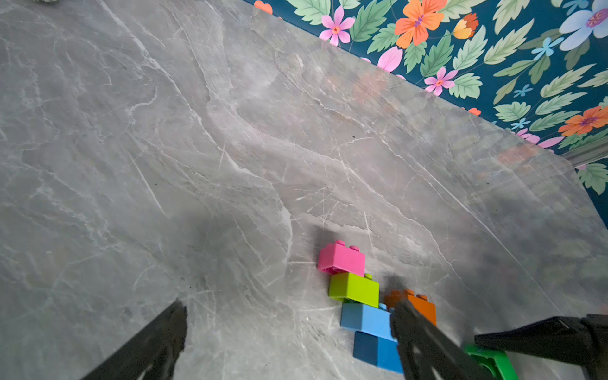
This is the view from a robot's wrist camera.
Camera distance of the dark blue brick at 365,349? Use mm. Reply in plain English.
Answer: Estimated at 179 mm.
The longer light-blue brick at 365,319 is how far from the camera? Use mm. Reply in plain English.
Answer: The depth is 173 mm.
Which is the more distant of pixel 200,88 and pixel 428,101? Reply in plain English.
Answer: That's pixel 428,101.
